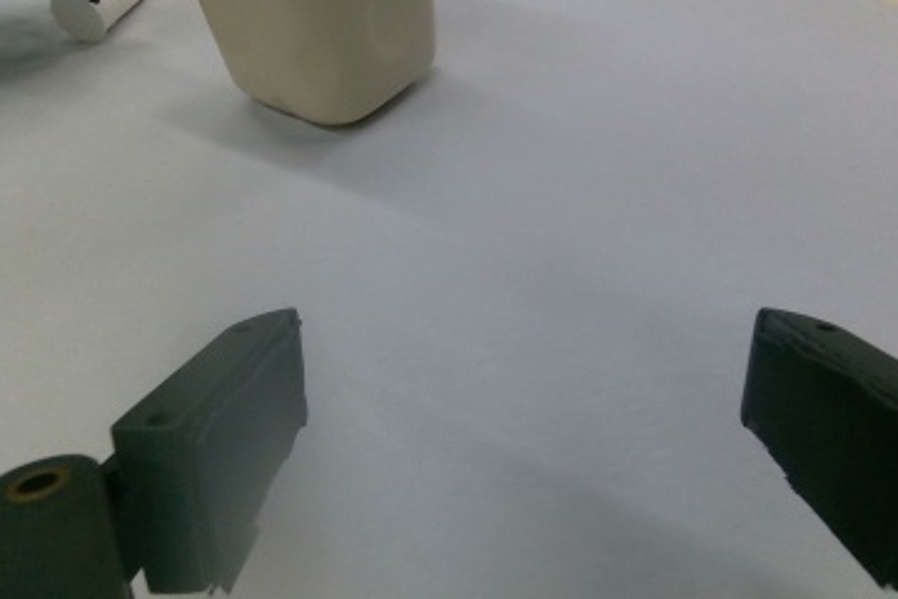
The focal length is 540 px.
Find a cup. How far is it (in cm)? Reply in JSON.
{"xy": [320, 51], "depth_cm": 20.9}
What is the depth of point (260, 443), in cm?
7.8
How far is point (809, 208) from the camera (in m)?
0.202
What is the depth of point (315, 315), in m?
0.178
